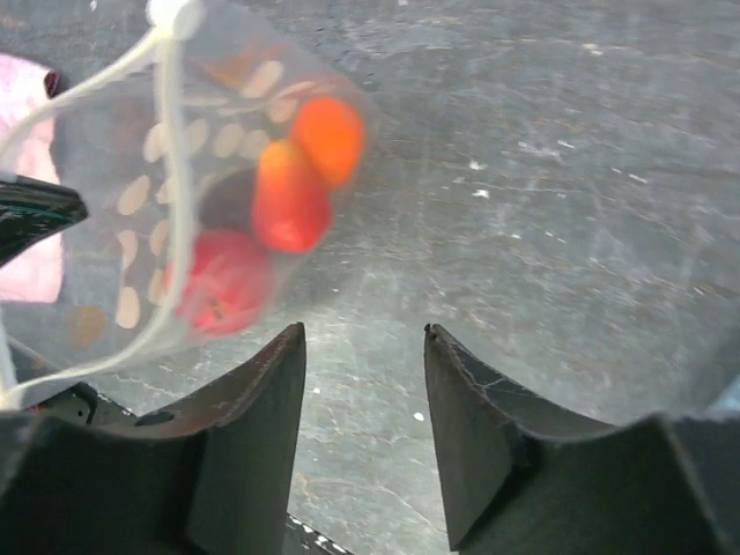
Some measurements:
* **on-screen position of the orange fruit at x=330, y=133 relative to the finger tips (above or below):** above
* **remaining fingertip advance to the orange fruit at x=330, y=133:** 22.4 centimetres
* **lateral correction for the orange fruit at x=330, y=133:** left
